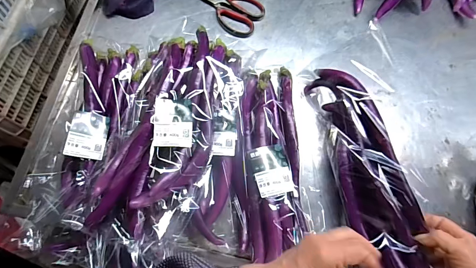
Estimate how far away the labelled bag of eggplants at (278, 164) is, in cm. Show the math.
Edges: (262, 71), (280, 255)
Physical size ≈ 32.2 cm
Apparent size = √((280 - 262)² + (255 - 71)²) = 185 px
Focal length ≈ 290 px
Depth = focal length × physical size / apparent size = 290 × 32.2 / 185 = 50.5 cm
